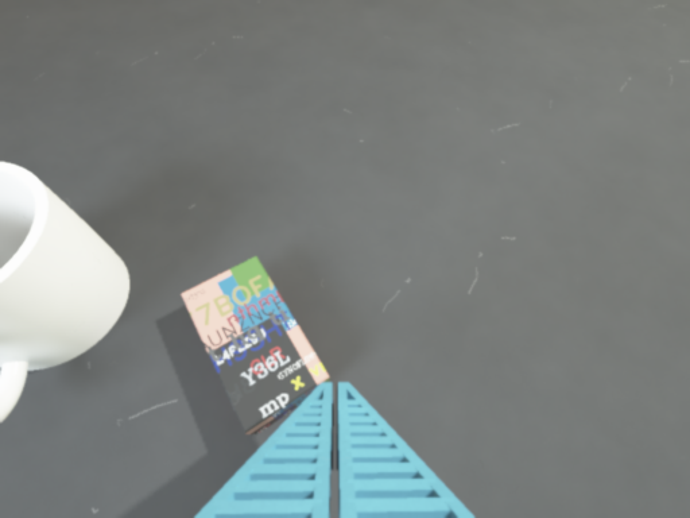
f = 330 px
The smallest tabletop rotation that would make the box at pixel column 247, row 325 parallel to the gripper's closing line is 57 deg.
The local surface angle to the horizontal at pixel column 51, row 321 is 89 deg.
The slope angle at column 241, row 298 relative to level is 0 deg.
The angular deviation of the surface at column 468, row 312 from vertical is 90 deg.
